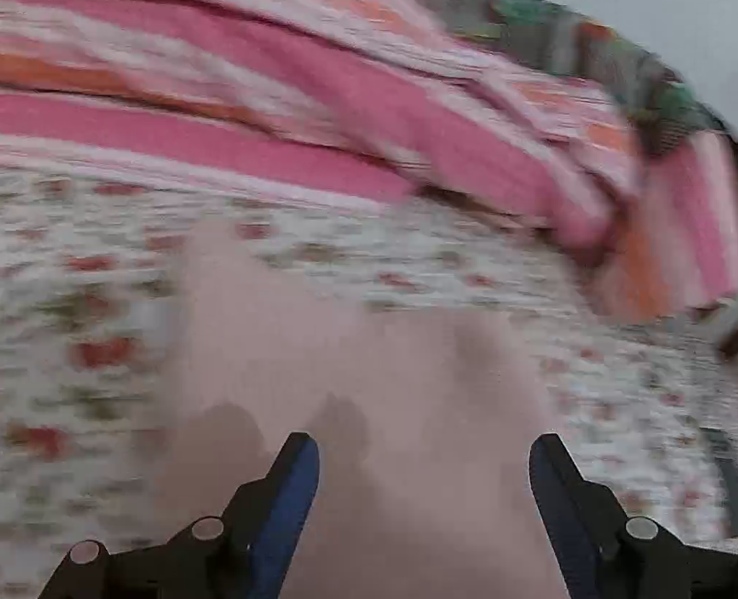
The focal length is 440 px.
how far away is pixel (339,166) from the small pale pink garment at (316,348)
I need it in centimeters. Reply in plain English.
Measured point to point, the small pale pink garment at (316,348) and pixel (339,166) are 23.8 cm apart.
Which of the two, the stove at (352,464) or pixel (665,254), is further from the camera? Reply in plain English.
This image doesn't seem to have a stove in it.
